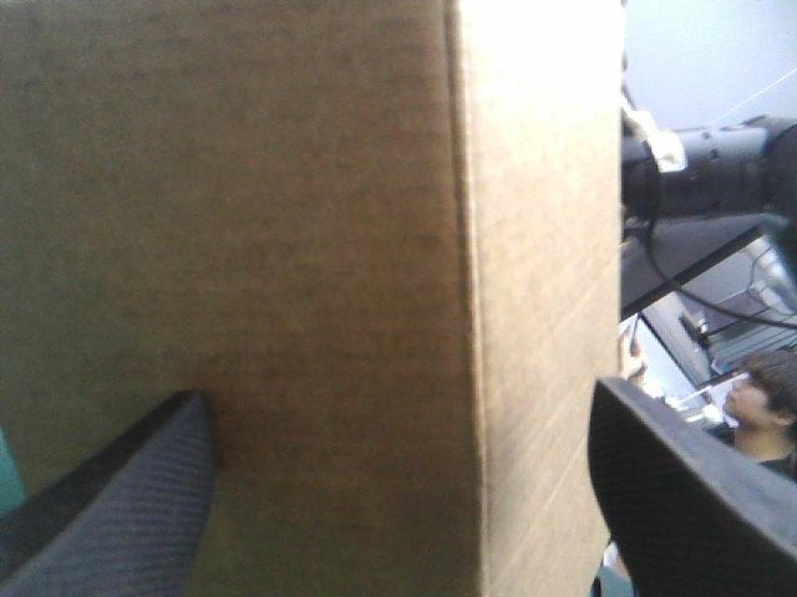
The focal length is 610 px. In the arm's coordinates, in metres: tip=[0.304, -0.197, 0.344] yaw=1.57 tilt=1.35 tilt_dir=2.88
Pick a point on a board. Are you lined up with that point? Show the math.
Board: pixel (310, 249)
Spot straight below the gripper: (401, 429)
Offset right in the picture ≈ -0.038 m
Offset up in the picture ≈ 0.010 m
Picture right, in the arm's axes = (cos(yaw), sin(yaw)) = (cos(1.57), sin(1.57)) = (0.001, 1.000)
Picture up, in the arm's axes = (-sin(yaw), cos(yaw)) = (-1.000, 0.001)
Move = offset right × picture right + offset up × picture up = -0.038 × (0.001, 1.000) + 0.010 × (-1.000, 0.001) = (-0.010, -0.038) m
Goal = tip + move = (0.304, -0.197) + (-0.010, -0.038) = (0.294, -0.235) m
Distance to move = √((-0.010)² + (-0.038)²) = 0.039 m
Lined up (within 0.02 m)? 0.039 ≥ 0.02, so no
